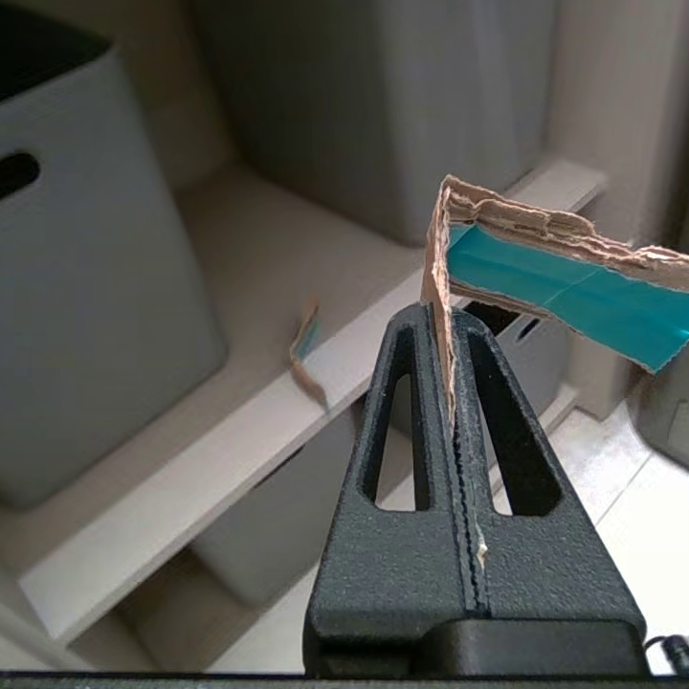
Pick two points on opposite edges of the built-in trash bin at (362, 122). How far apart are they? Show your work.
Real size ≈ 39.8 cm
Endpoints: (231, 122), (544, 122)
Apparent size = 544 - 231 = 313 px
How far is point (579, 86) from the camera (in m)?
0.693
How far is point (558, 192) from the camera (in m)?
0.736
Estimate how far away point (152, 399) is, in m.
0.550
